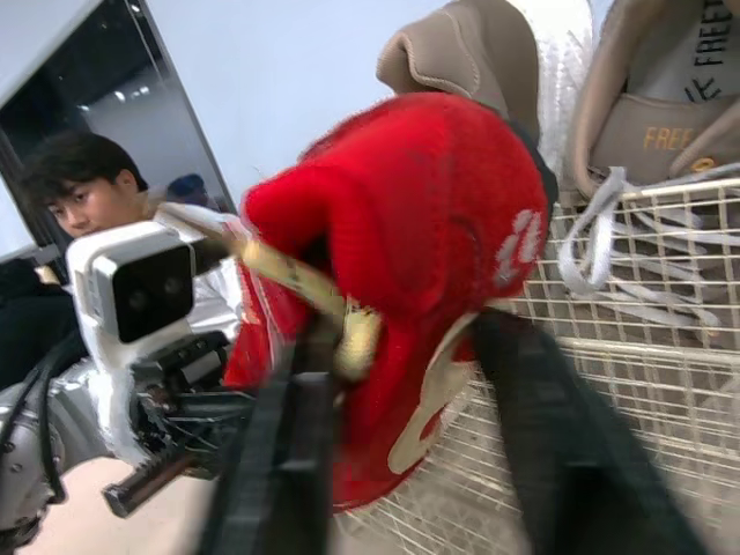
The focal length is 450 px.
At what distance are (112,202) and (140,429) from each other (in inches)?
32.15

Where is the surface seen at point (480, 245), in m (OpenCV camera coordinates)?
(0.021, -0.007, 0.087)

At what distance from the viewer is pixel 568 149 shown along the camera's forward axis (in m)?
0.200

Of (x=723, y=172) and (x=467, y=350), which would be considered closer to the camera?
(x=467, y=350)

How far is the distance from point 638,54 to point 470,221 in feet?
0.589

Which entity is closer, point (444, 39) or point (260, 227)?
point (260, 227)

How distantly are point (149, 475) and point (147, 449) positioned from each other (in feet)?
0.135

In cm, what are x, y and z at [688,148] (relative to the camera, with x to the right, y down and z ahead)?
(13.7, -5.7, 19.0)

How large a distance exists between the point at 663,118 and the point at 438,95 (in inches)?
6.50

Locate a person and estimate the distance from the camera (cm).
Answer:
(81, 191), 85.1 cm

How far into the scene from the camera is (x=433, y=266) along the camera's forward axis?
8.1cm

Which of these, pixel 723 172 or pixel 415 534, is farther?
pixel 415 534

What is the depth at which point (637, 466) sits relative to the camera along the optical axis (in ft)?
0.197

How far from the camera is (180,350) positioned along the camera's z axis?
0.200 meters

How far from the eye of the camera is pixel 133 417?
19.7cm

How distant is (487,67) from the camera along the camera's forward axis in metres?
0.225

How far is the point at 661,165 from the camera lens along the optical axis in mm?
201

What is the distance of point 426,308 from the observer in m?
0.082
